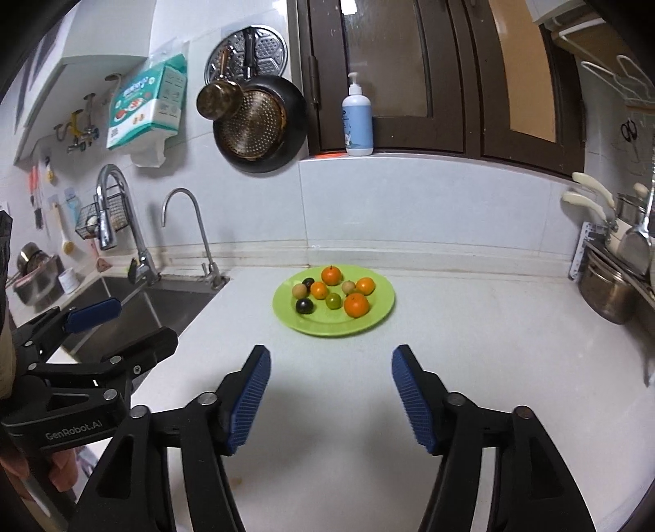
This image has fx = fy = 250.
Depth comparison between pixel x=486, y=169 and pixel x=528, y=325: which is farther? Between pixel x=528, y=325 and pixel x=486, y=169, the one that lies farther from the camera is pixel x=486, y=169.
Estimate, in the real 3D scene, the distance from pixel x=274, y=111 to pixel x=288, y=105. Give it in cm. Taking depth into account, pixel x=274, y=111 and pixel x=288, y=105 are 2.9 cm apart.
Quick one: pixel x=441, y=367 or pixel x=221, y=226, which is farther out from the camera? In terms of distance to the camera, between pixel x=221, y=226 and pixel x=441, y=367 the larger belongs to pixel x=221, y=226.
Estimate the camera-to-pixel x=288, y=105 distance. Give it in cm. The z-distance from the camera to pixel x=288, y=105 is 39.5 cm.
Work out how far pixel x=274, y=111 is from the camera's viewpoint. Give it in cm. Looking through the camera, pixel x=274, y=111 is about 39.9 cm away.
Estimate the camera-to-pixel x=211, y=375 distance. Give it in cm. Seen from the camera, pixel x=211, y=375 lies at a depth of 32.6 cm.
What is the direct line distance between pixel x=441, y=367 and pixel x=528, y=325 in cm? A straight line from pixel x=441, y=367 to pixel x=528, y=325 would be 21.2 cm long.
